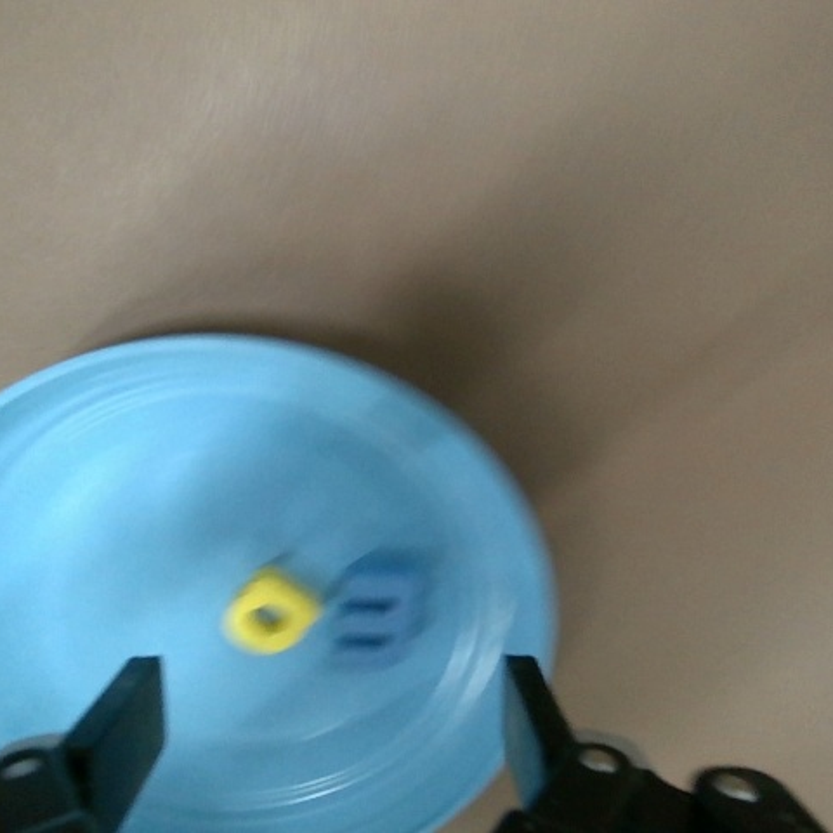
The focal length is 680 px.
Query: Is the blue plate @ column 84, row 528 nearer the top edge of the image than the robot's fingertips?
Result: yes
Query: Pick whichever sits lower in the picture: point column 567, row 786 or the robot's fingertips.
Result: point column 567, row 786
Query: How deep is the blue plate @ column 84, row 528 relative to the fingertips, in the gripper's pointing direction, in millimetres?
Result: 42 millimetres
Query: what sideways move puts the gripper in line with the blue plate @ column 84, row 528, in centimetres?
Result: left by 7.9 centimetres
